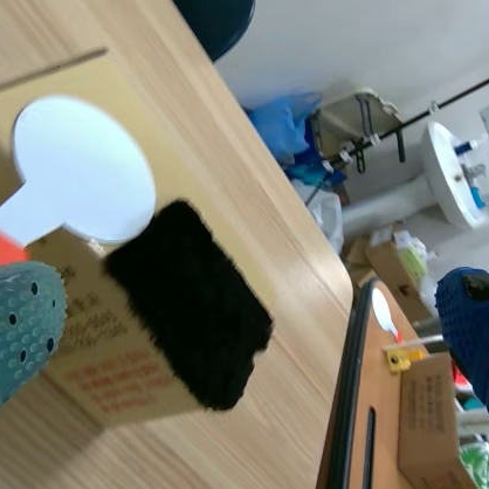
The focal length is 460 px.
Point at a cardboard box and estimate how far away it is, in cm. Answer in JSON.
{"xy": [429, 463], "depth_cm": 57.1}
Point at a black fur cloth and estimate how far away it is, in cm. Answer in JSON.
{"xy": [204, 317], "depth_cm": 22.6}
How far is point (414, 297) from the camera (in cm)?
216.8
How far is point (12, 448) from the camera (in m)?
0.236
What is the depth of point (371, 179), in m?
2.459
